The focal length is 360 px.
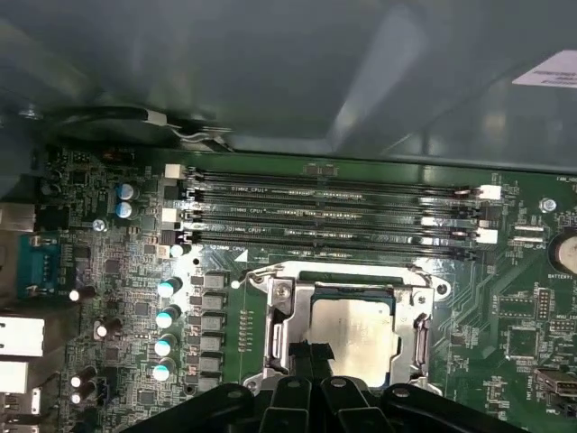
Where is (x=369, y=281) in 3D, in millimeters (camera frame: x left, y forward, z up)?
(-41, 182, -31)

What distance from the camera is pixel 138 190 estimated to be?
0.601 ft

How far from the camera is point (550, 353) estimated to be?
0.615 ft

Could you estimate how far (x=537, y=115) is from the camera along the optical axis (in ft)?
0.335

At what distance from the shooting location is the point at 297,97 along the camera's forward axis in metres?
0.112

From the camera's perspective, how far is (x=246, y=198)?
0.600 feet

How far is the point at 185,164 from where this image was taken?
18.4 cm

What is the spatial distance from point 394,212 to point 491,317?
7.7 cm

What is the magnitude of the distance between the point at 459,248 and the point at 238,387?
130 mm

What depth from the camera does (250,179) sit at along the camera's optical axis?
18.3 cm

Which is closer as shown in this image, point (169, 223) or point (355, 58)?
point (355, 58)

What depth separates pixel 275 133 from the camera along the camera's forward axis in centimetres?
15.9

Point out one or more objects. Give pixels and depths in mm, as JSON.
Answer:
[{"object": "cpu", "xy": [357, 329], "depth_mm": 178}]

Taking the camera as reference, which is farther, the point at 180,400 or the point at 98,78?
the point at 180,400

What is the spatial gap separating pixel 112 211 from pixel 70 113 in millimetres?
72

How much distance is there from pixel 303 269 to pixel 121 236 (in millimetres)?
96

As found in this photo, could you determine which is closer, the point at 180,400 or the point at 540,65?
the point at 540,65

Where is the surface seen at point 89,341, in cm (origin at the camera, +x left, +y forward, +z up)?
(10.4, 18.5, -6.3)
